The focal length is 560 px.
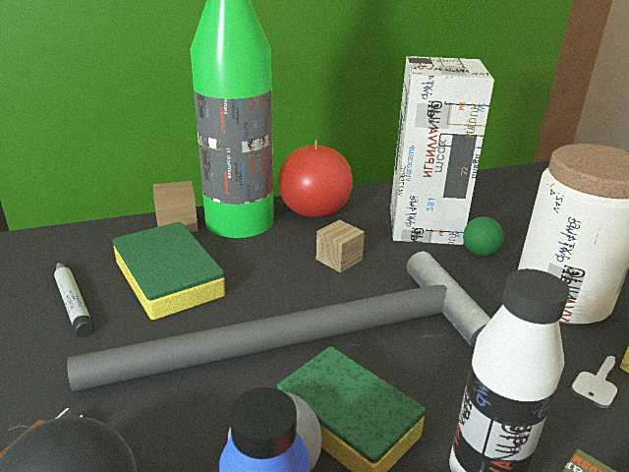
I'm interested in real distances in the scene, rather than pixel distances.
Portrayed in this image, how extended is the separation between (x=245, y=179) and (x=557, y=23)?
2.393 feet

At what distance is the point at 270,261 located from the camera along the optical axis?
0.557 m

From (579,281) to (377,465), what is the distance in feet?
0.777

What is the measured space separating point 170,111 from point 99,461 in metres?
0.648

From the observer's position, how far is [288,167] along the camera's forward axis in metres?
0.600

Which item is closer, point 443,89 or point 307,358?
point 307,358

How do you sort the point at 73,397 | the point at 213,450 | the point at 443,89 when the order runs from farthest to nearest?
1. the point at 443,89
2. the point at 73,397
3. the point at 213,450

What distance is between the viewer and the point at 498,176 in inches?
29.28

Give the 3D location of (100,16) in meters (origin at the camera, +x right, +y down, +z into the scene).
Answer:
(-0.287, -0.295, 0.751)

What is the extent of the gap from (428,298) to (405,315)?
0.025m

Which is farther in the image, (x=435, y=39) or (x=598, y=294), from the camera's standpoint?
(x=435, y=39)

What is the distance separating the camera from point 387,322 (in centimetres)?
46.5

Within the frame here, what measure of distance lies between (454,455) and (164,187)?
0.401 meters

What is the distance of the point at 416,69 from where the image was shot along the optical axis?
0.523m

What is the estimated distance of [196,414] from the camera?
39.0cm

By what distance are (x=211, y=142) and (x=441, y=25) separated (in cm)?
54.8

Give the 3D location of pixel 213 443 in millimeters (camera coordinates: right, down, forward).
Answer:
(-66, 137, 369)

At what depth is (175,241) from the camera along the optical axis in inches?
20.98

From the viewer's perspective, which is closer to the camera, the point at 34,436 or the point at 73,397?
the point at 34,436

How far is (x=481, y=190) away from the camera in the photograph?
0.706 metres

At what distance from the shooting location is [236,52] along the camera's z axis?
19.61 inches

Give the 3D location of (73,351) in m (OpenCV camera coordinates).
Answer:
(-0.190, 0.091, 0.440)

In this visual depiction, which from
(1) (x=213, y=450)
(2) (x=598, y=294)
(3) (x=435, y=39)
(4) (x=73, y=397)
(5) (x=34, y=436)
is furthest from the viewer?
(3) (x=435, y=39)
